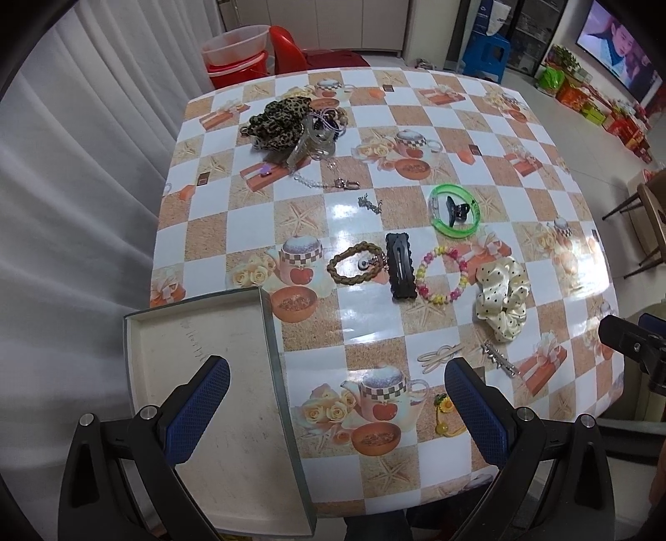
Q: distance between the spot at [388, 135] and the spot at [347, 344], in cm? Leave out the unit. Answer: 31.5
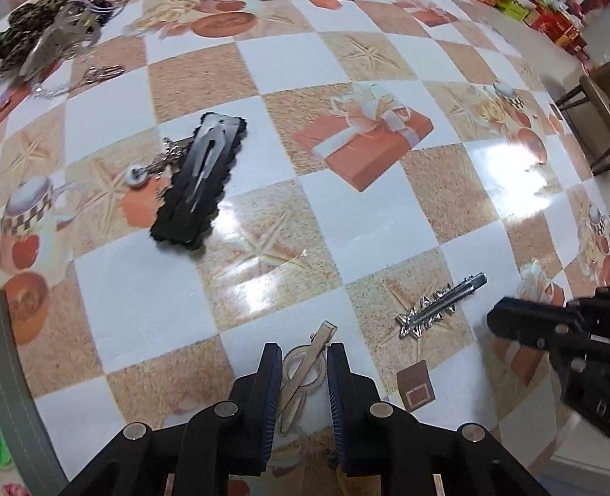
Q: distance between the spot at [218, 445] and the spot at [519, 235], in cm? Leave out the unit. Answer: 23.1
